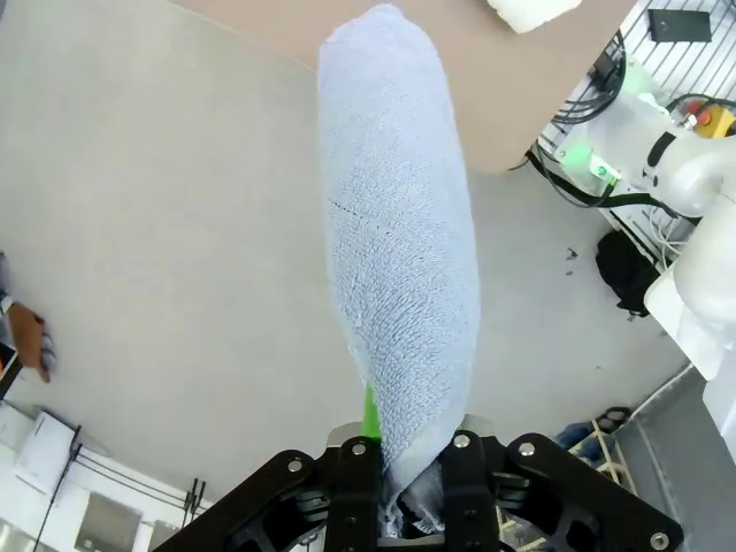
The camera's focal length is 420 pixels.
the surface at (414, 338) depth:
0.4 feet
depth of the floor @ (150, 229):
5.0 feet
3D distance between the floor @ (150, 229) and the surface at (31, 242):
2.4 feet
measured depth of the surface at (113, 284):
5.5 feet
depth to the surface at (559, 268):
5.5 feet
camera distance difference the surface at (293, 351) vs the surface at (404, 465):
5.9 feet
depth reading for the surface at (685, 439):
6.4 feet
